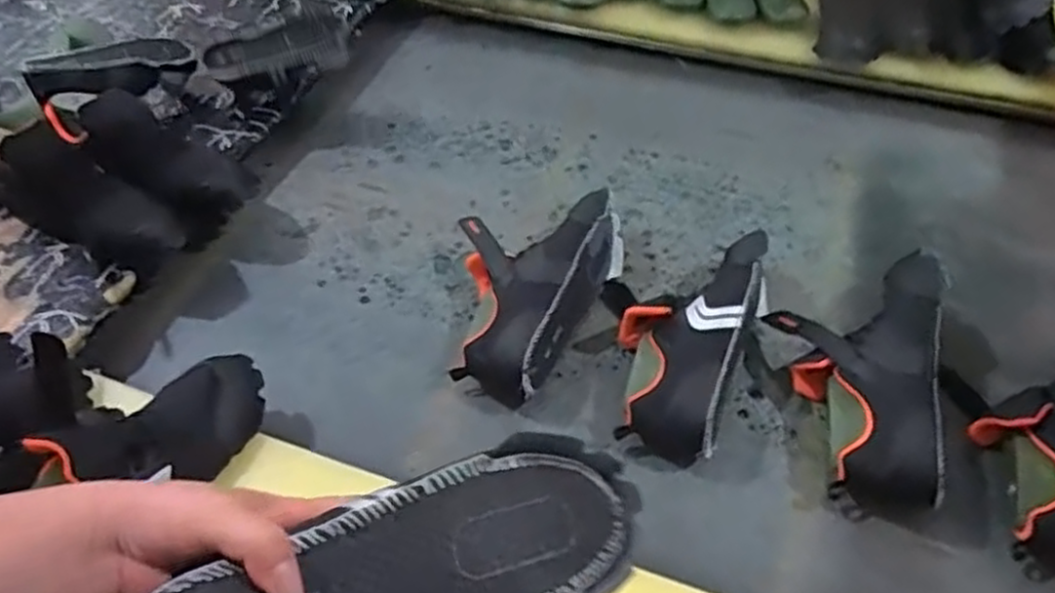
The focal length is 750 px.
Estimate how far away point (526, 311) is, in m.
0.756
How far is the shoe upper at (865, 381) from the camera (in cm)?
72.4
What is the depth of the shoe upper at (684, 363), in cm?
76.8
